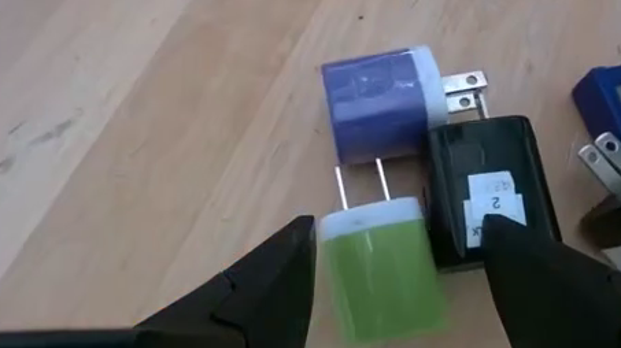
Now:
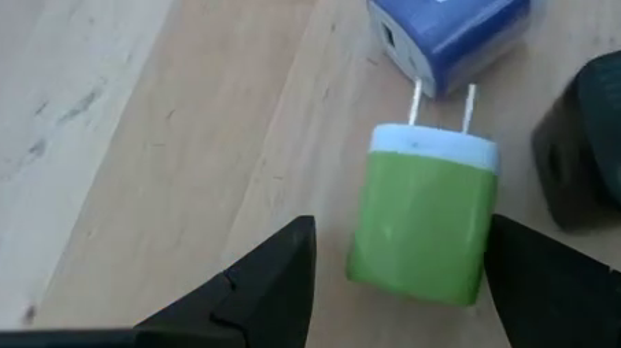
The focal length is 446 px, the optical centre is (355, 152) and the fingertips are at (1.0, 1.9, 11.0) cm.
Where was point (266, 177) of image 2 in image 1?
[213, 217]
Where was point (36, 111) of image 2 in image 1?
[10, 131]
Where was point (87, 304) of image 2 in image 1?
[27, 313]
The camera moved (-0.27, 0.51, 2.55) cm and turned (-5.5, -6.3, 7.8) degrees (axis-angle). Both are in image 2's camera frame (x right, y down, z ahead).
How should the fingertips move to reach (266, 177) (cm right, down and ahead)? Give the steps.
Same point in image 1: (213, 217)
Lens distortion: small, but the point shifts too little to triangulate reliably
Depth by eye ~ 12.4 cm
Right of the camera = (x - centre x) * depth / focal length = (266 - 355) * 12.4 / 446 = -2.5 cm
Down from the camera = (y - centre y) * depth / focal length = (177 - 152) * 12.4 / 446 = 0.7 cm
From the fingertips = (right, down, depth) - fingertips = (-2.5, 0.7, 12.4) - (1.0, 1.9, 11.0) = (-3.5, -1.2, 1.4) cm
Between the fingers? no
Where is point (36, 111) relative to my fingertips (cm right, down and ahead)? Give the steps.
Same point in image 1: (10, 131)
Lens distortion: small
Without the rotation = (10, 131) rotated by (5.5, 6.3, -7.8) degrees = (79, 132)
Parallax in x = 79 - 36 = 43 px
Pixels from centre = 79 - 355 = -276 px
Depth = (focal length * move right - pixels from centre * move ahead) / parallax = (446 * (-0.27) - (-276) * 2.55) / 43 = (-120.42 - (-703.8)) / 43 = 583.38 / 43 = 13.6 cm
Right of the camera ~ -9.9 cm
Down from the camera ~ -1.3 cm
From the fingertips = (right, down, depth) - fingertips = (-9.9, -1.3, 13.6) - (1.0, 1.9, 11.0) = (-10.9, -3.2, 2.6) cm
Between the fingers? no
